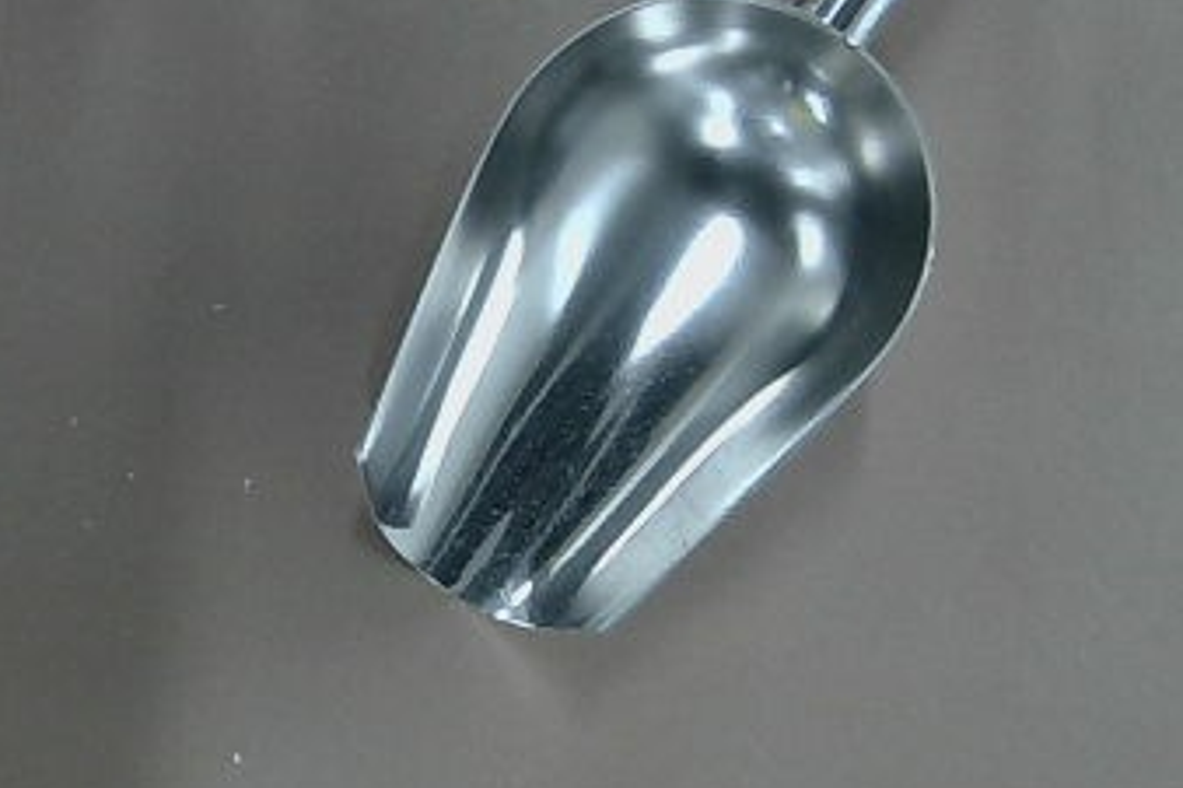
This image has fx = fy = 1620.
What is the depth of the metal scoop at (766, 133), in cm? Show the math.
True span ≈ 8.4 cm
Edges: (638, 5), (918, 284)
Span in the image = √((918 - 638)² + (284 - 5)²) = 395 px
Depth = focal length · true span / span in the image = 1620 · 8.4 / 395 = 34.5 cm
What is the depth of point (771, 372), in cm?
35.0
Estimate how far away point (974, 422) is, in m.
0.382
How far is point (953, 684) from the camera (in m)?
0.376
